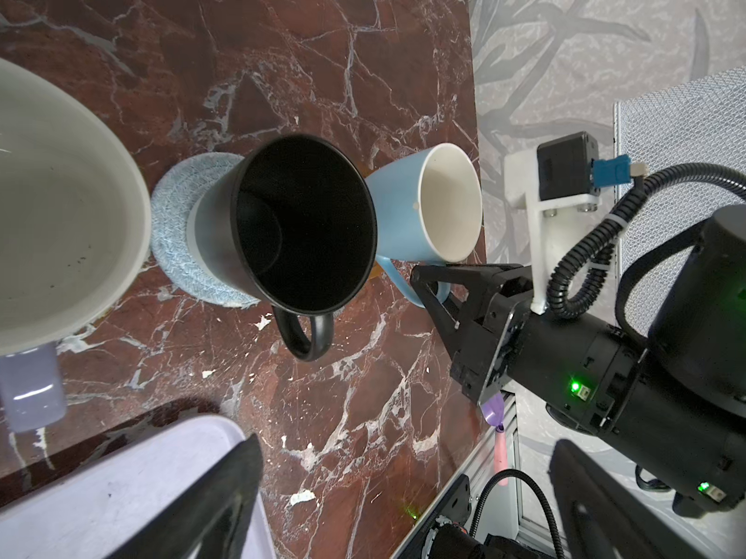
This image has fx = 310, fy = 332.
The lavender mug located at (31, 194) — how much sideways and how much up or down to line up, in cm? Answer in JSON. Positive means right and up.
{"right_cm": -18.8, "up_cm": 5.2}
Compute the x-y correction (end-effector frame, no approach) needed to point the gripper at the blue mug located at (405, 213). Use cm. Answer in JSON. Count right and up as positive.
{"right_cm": 0.1, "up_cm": 2.6}
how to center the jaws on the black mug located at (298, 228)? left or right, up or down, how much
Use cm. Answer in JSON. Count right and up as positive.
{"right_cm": -8.1, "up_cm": 1.1}
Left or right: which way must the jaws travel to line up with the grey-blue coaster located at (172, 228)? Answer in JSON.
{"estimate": "left"}
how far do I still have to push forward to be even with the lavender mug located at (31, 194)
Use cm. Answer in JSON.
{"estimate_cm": 9.7}
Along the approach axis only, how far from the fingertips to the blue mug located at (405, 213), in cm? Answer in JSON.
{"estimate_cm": 15.7}
